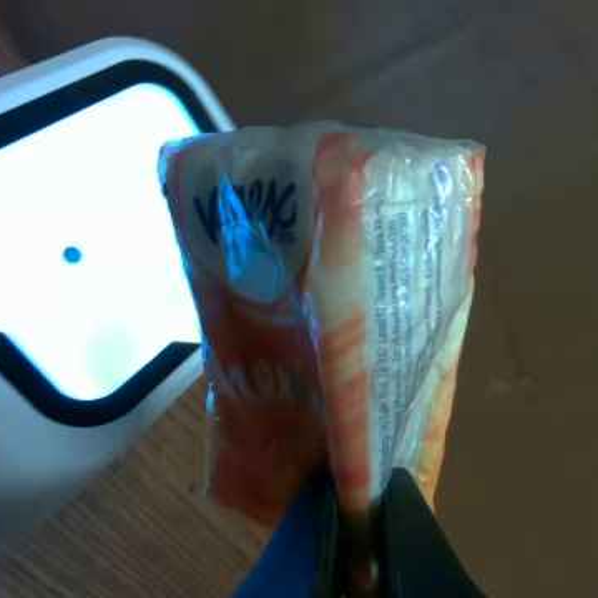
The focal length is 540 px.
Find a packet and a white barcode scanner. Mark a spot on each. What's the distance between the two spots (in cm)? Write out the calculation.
Packet: at (324, 208), depth ≈ 6.9 cm
White barcode scanner: at (22, 321), depth ≈ 12.1 cm
Gap in the image plane ≈ 7.5 cm
Depth gap = 12.1 - 6.9 = 5.2 cm
Distance = √(gap in the image plane² + depth gap²) = √(7.5² + 5.2²) = 9.1 cm
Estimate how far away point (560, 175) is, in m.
0.187
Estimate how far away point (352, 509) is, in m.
0.077
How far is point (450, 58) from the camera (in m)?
0.177
